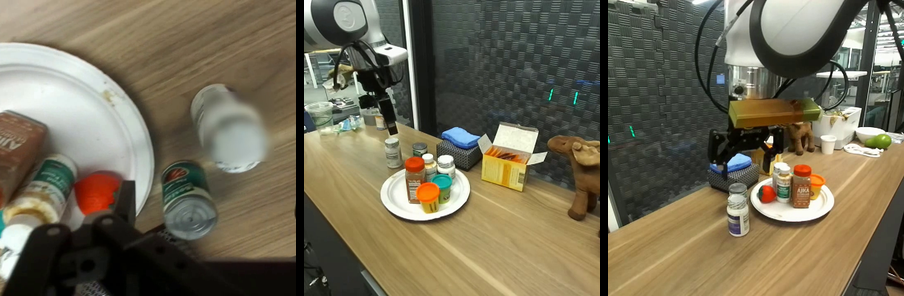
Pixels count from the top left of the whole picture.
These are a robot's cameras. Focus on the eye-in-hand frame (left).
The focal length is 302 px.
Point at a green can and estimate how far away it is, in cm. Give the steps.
Pixel: (184, 185)
Edge pixels: (174, 163), (198, 239)
Apparent size = sqrt((198 - 174)**2 + (239 - 163)**2) = 80 px
Real size ~ 7.6 cm
Distance = focal length * real size / apparent size = 302 * 7.6 / 80 = 28.7 cm
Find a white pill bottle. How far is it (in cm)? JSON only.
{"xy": [233, 135], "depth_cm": 20.0}
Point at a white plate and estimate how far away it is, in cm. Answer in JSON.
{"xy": [89, 131], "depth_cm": 28.3}
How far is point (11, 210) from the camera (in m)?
0.226
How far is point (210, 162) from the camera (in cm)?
30.6
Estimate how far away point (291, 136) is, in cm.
29.6
